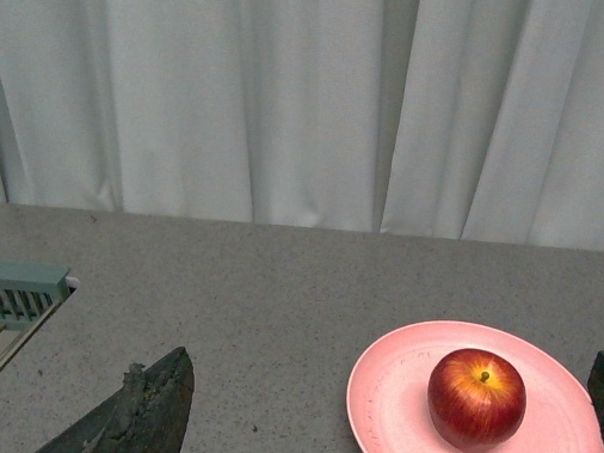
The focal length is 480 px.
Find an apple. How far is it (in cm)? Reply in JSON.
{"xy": [478, 396], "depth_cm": 37.0}
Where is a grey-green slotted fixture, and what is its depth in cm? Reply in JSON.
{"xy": [11, 298], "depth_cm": 59.2}
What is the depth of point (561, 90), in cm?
60.0
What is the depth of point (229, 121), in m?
0.66
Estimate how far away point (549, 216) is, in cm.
71.2
